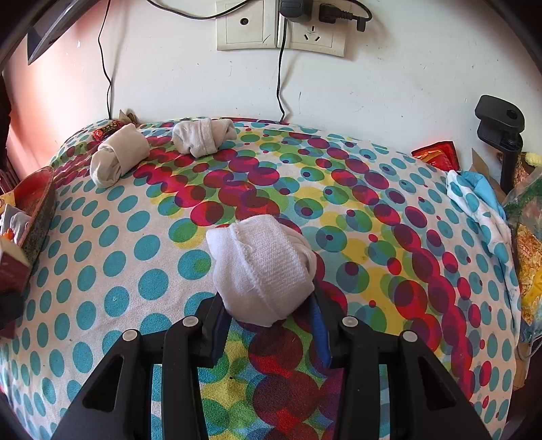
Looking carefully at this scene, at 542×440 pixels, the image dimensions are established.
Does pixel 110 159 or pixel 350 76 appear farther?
pixel 350 76

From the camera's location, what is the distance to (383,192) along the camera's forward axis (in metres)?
0.18

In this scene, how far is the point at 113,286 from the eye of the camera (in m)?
0.12

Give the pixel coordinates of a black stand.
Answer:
[501,132]

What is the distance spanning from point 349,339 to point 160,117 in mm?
408

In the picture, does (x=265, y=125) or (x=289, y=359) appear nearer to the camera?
(x=289, y=359)

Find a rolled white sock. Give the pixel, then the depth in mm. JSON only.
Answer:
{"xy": [261, 267], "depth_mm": 85}

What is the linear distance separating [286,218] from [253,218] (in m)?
0.06

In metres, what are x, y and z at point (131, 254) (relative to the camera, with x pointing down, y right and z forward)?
(0.019, -0.107, 0.136)

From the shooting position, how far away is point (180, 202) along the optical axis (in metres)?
0.17

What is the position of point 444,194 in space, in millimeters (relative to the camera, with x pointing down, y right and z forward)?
(-46, 224, 194)

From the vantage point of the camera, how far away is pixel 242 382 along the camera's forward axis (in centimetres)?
8.9

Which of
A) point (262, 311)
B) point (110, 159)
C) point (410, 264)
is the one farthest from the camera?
point (110, 159)

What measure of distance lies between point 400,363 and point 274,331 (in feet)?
0.23

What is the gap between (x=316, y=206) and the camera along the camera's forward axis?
17.0cm

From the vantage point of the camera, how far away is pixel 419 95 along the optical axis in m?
0.18

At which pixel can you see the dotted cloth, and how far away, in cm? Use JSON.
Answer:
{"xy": [101, 270], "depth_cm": 12.5}

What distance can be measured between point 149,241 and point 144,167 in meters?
0.12

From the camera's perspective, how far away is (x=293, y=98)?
24.0 centimetres

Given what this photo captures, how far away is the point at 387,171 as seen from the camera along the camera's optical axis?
0.21 meters
